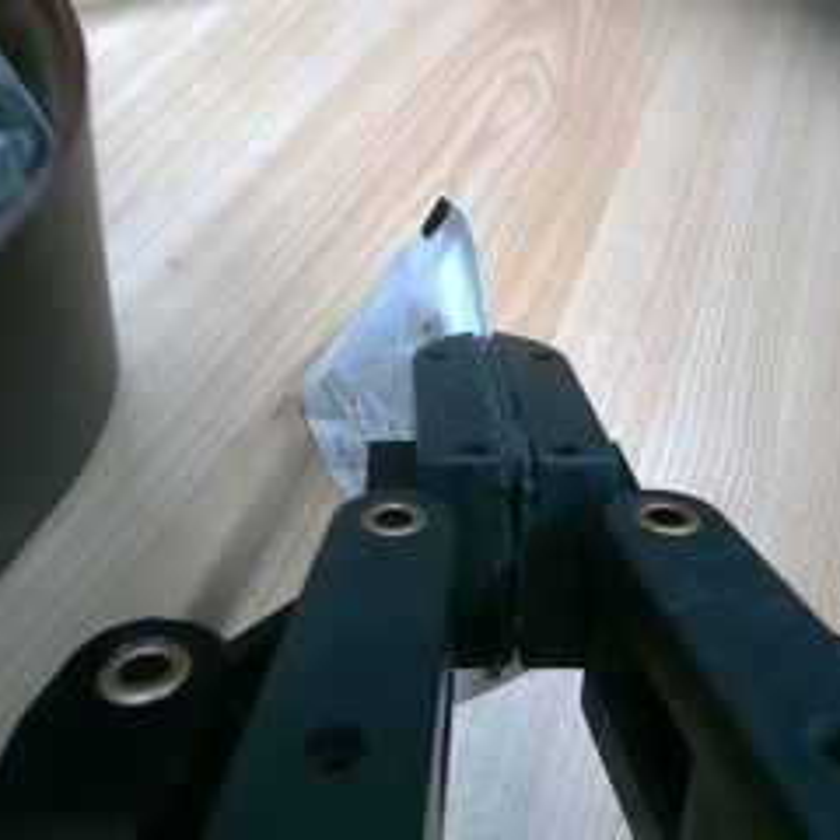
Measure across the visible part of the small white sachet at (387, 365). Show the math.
Physical size ≈ 4.5 cm
Endpoints: (322, 454), (473, 248)
Size in pixels = √((473 − 322)² + (454 − 248)²) = 255 px
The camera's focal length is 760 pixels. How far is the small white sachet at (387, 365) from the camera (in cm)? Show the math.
Depth = focal length × physical size ÷ size in pixels = 760 × 4.5 ÷ 255 = 13.4 cm
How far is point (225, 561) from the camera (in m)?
0.130
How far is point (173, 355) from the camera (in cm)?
14.6
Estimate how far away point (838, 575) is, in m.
0.164
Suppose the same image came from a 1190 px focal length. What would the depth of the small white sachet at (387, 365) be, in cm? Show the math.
Depth = focal length × physical size ÷ size in pixels = 1190 × 4.5 ÷ 255 = 21.0 cm
